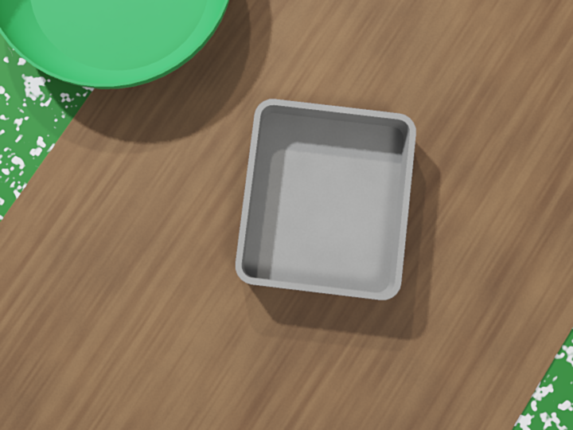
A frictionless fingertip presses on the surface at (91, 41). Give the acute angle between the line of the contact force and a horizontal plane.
Approximately 90 degrees
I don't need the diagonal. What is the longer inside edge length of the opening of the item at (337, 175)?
Approximately 86 millimeters
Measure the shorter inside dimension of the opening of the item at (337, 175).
Approximately 74 millimeters
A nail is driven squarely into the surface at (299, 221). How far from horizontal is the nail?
Approximately 90 degrees
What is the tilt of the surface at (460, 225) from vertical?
Approximately 90 degrees
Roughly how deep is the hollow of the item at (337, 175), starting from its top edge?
Approximately 15 millimeters
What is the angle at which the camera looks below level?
Approximately 84 degrees
